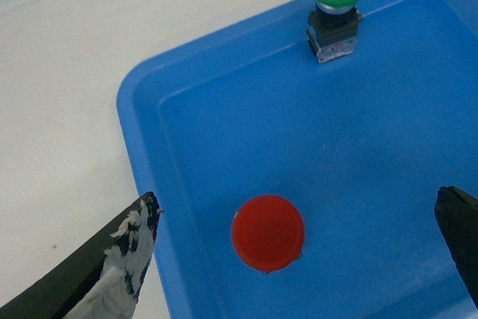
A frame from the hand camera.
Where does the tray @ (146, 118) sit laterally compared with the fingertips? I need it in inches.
For the tray @ (146, 118): 4.3 inches to the left.

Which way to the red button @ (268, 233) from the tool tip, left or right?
I'm going with left.

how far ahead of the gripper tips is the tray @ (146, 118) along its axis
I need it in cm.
I'd say 16.1 centimeters.

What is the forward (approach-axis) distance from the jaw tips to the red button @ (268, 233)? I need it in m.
0.047 meters or so.

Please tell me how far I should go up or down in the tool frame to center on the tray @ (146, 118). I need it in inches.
The up/down move of the end effector in its own frame that lines it up with the tray @ (146, 118) is 2.4 inches down.

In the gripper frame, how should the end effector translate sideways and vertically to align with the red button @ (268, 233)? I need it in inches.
The in-plane displacement from the gripper axis to the red button @ (268, 233) amounts to 0.4 inches to the left and 2.6 inches down.

